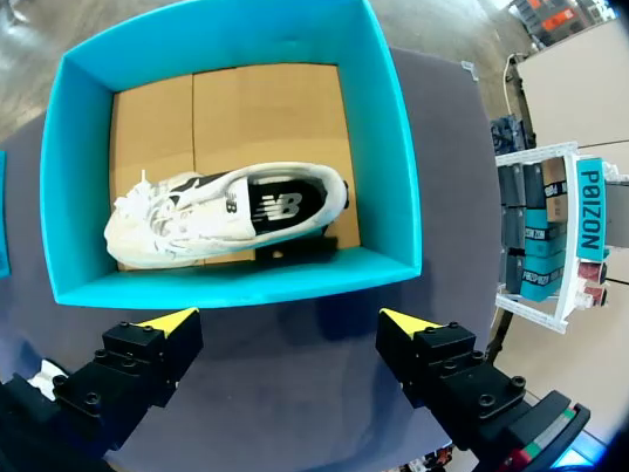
Since the shoe at 184,219 won't move, the black insole at 282,204 must go to the left in the image to meet it.
The box at 233,29 reaches the shoe at 184,219 after moving, by the camera's directions, 1 in to the left, 9 in down and 0 in back.
Considering only the image's vertical axis, the way the box at 233,29 lies from the black insole at 282,204 is up.
